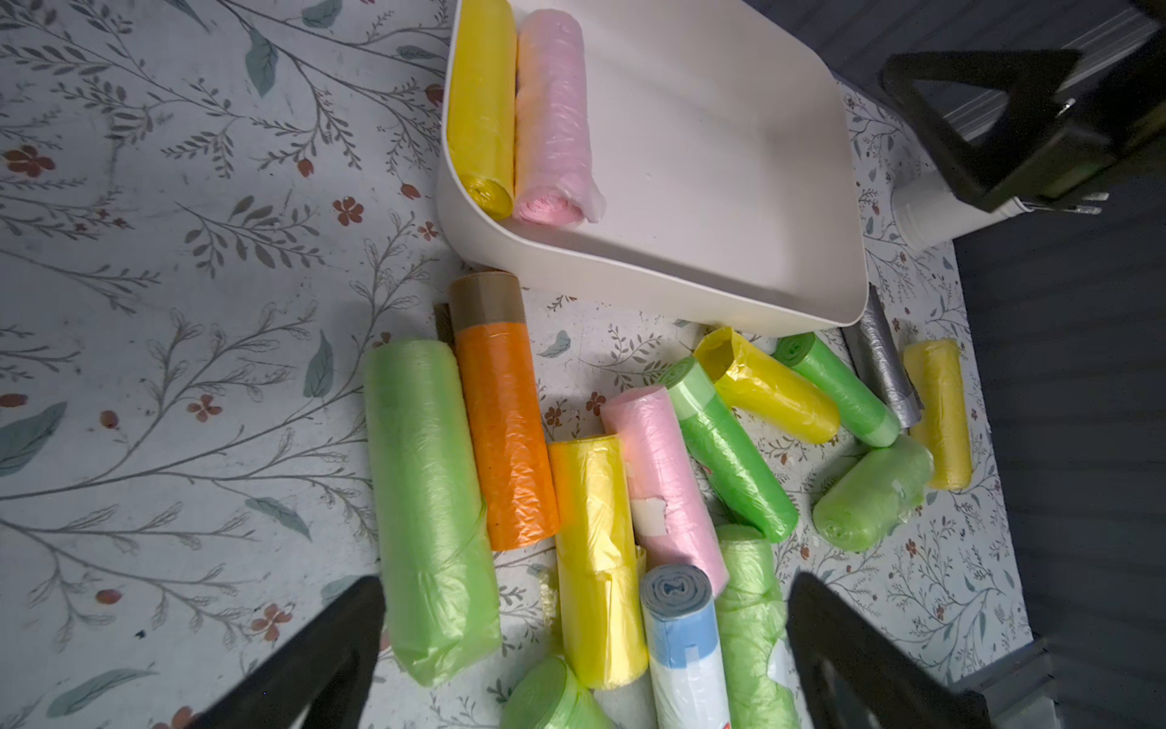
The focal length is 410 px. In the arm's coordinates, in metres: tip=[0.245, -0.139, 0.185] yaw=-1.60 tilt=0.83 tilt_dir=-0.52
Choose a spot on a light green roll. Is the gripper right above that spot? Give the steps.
Light green roll: at (429, 506)
Spot straight below the gripper: (467, 530)
Offset right in the image ≈ -0.019 m
Offset up in the image ≈ 0.011 m
Image right, in the arm's axes = (cos(yaw), sin(yaw)) = (cos(-1.60), sin(-1.60)) = (-0.029, -1.000)
Image up, in the arm's axes = (-sin(yaw), cos(yaw)) = (1.000, -0.029)
Move = offset right * image right + offset up * image up = -0.019 * (-0.029, -1.000) + 0.011 * (1.000, -0.029) = (0.012, 0.019) m
Goal = tip + move = (0.245, -0.139) + (0.012, 0.019) = (0.257, -0.120) m
Distance to move = sqrt(0.012^2 + 0.019^2) = 0.022 m
Lined up (within 0.02 m)? 0.022 >= 0.02, so no
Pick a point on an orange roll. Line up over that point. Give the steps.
Orange roll: at (503, 428)
Spot straight below the gripper: (467, 530)
Offset right in the image ≈ 0.018 m
Offset up in the image ≈ 0.049 m
Image right, in the arm's axes = (cos(yaw), sin(yaw)) = (cos(-1.60), sin(-1.60)) = (-0.029, -1.000)
Image up, in the arm's axes = (-sin(yaw), cos(yaw)) = (1.000, -0.029)
Move = offset right * image right + offset up * image up = 0.018 * (-0.029, -1.000) + 0.049 * (1.000, -0.029) = (0.048, -0.019) m
Goal = tip + move = (0.245, -0.139) + (0.048, -0.019) = (0.293, -0.158) m
Distance to move = sqrt(0.048^2 + (-0.019)^2) = 0.052 m
Lined up before moving (within 0.02 m)? 0.052 >= 0.02, so no
